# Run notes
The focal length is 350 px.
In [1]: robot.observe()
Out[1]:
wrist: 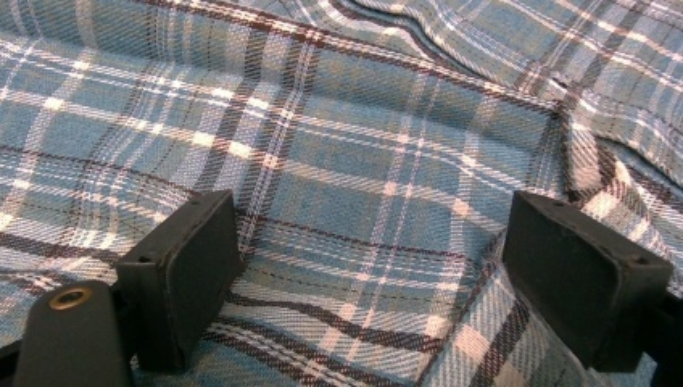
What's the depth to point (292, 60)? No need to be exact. About 10 centimeters.
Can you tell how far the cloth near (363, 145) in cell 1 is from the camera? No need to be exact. About 10 centimeters.
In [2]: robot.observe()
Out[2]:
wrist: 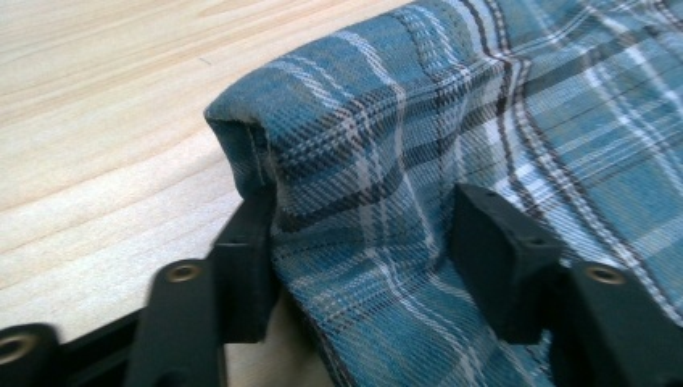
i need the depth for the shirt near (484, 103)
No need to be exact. About 11 centimeters.
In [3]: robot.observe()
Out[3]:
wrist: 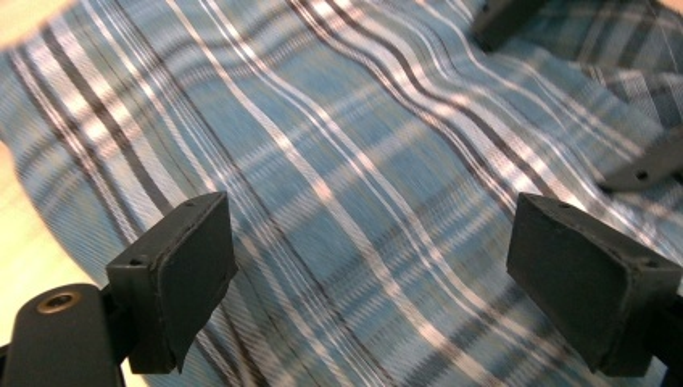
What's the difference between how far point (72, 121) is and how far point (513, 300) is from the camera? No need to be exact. About 2 centimeters.
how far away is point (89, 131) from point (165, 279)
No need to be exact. About 9 centimeters.
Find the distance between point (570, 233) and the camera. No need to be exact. About 7 centimeters.
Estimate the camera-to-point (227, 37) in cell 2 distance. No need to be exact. About 15 centimeters.
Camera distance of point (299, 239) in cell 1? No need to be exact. About 9 centimeters.
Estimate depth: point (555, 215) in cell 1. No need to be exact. About 7 centimeters.
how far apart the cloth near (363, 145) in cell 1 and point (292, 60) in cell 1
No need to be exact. About 3 centimeters.
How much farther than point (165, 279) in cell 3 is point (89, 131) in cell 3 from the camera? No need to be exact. About 6 centimeters.
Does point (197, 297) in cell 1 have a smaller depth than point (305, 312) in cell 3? Yes.
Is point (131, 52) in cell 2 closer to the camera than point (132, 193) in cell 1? No.
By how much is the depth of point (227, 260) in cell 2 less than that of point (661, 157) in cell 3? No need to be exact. 4 centimeters.
